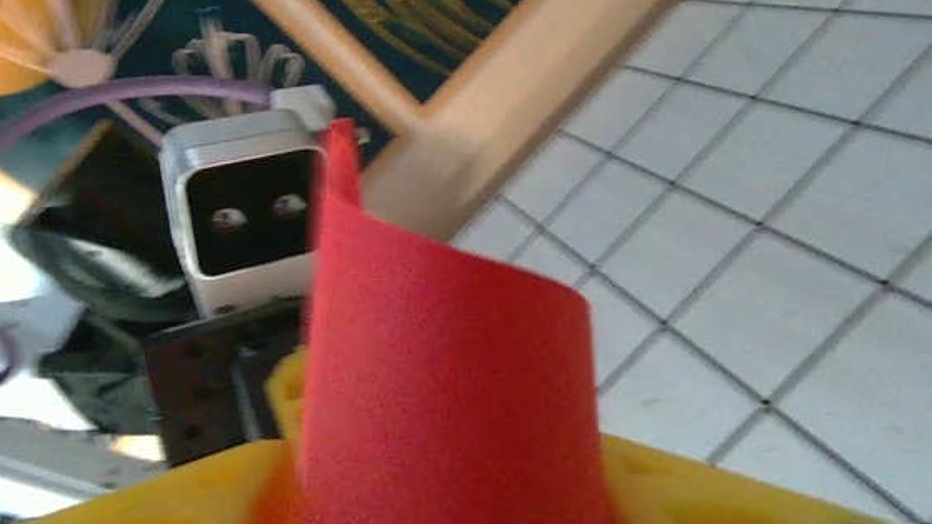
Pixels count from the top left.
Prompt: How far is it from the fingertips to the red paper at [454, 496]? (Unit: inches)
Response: 1

